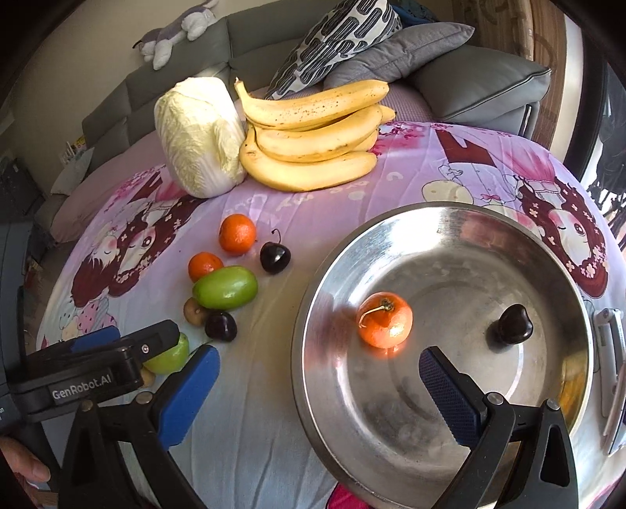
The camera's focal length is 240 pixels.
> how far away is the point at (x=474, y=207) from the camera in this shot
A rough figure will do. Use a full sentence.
Seen from the camera, the point at (x=474, y=207) lies at a depth of 171 mm.
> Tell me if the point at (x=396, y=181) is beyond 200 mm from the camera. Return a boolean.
true
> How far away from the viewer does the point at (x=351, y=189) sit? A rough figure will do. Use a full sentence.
The distance between the lens and the point at (x=351, y=189) is 255 mm.
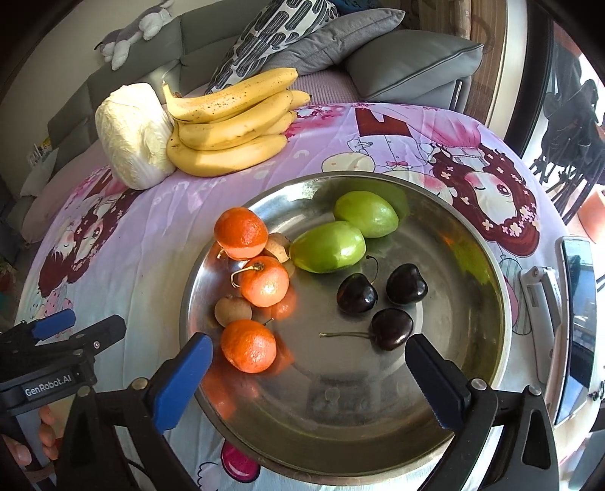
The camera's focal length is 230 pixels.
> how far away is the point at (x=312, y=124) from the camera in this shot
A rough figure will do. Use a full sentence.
Seen from the camera, the point at (x=312, y=124) lies at a depth of 312 mm.
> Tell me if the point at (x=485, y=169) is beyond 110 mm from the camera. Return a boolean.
true
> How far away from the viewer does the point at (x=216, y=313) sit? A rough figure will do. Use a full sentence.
The distance between the lens and the point at (x=216, y=313) is 156 mm.
